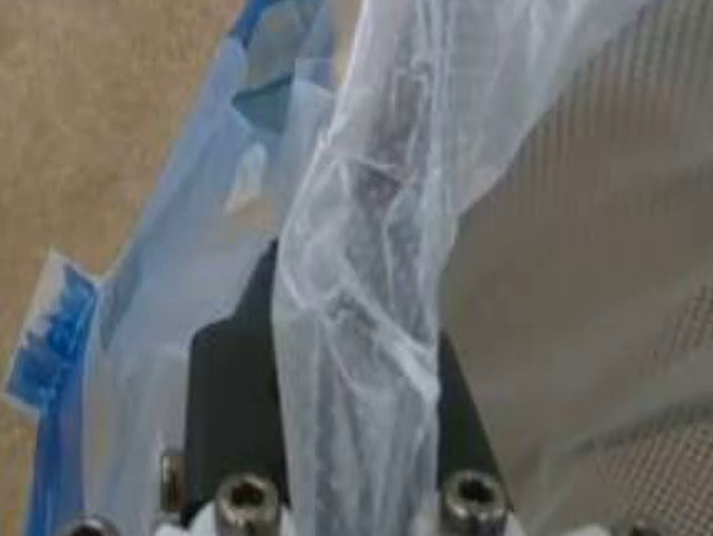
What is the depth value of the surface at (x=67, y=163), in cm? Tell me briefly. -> In this image, the depth of the surface at (x=67, y=163) is roughly 54.2 centimeters.
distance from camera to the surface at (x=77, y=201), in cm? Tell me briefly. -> The camera sees the surface at (x=77, y=201) at a depth of 53.3 centimeters.
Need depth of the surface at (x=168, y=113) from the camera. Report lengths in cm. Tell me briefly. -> The surface at (x=168, y=113) has a depth from the camera of 60.0 centimeters.
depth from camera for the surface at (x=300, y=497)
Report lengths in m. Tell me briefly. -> The z-distance from the camera to the surface at (x=300, y=497) is 0.103 meters.
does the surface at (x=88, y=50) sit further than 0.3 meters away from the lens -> yes
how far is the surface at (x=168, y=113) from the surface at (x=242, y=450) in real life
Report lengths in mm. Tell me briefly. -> The estimated distance from the surface at (x=168, y=113) to the surface at (x=242, y=450) is 521 millimeters.
